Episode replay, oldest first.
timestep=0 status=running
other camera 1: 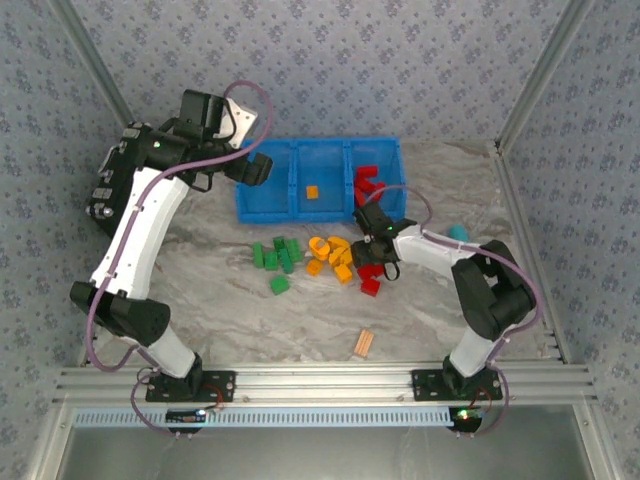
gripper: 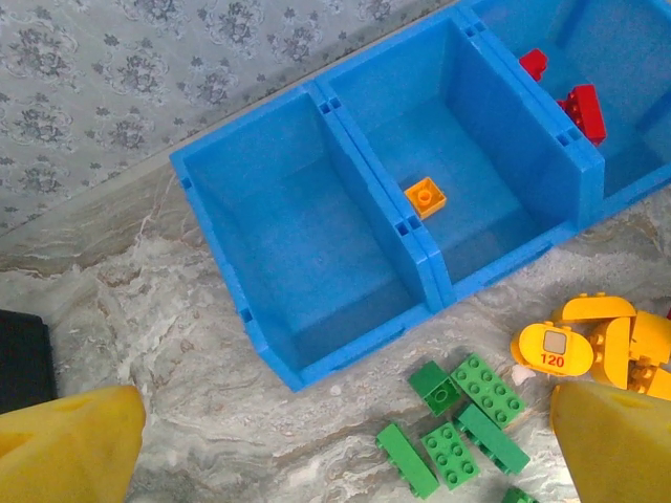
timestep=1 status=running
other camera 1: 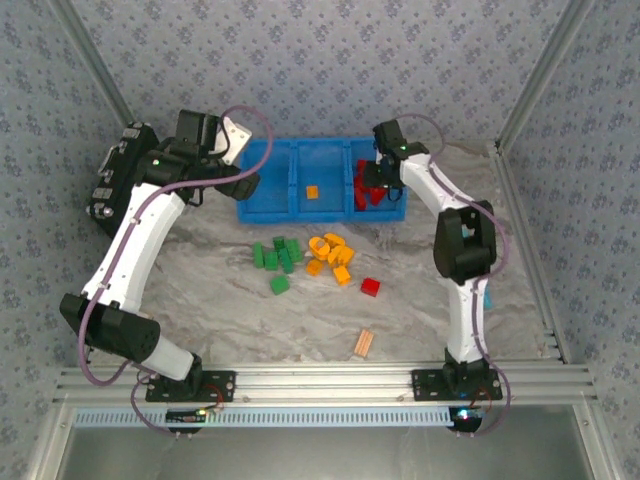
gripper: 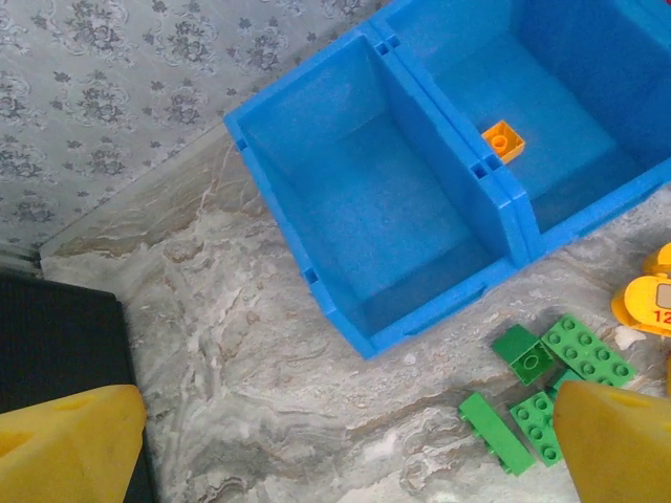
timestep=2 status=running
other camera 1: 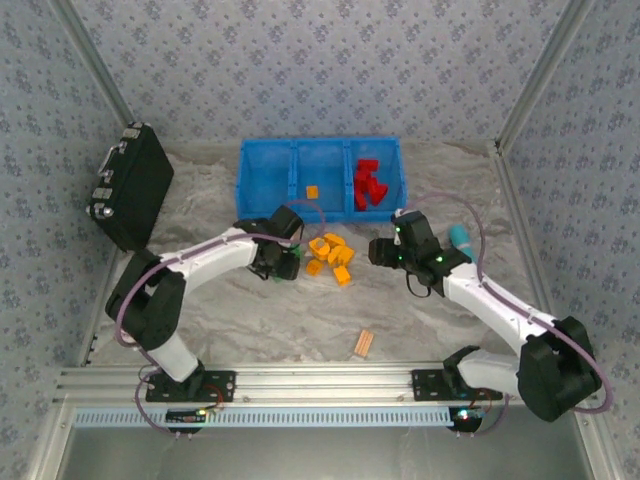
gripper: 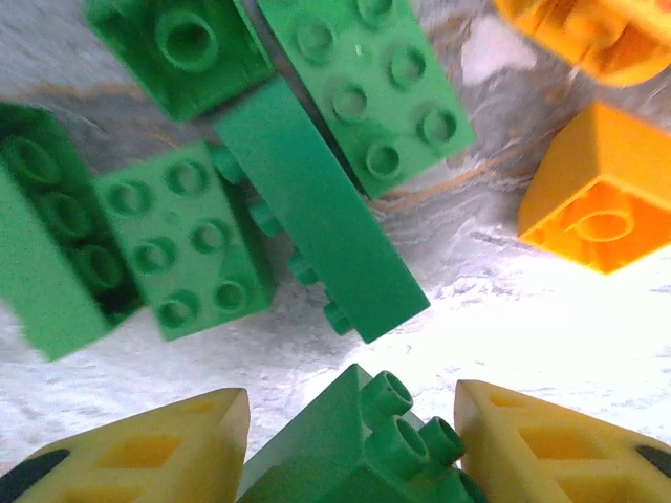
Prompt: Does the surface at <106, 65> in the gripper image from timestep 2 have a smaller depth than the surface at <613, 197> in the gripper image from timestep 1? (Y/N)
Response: Y

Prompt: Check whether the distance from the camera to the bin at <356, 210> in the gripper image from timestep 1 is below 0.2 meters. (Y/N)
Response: N

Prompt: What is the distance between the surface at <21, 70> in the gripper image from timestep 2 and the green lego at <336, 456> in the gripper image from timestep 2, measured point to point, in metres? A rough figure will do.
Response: ~0.13 meters

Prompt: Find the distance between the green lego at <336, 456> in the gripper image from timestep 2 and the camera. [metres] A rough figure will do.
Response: ~0.07 meters

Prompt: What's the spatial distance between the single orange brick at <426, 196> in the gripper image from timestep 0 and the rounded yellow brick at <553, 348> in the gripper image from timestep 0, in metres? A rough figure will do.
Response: ~0.19 meters

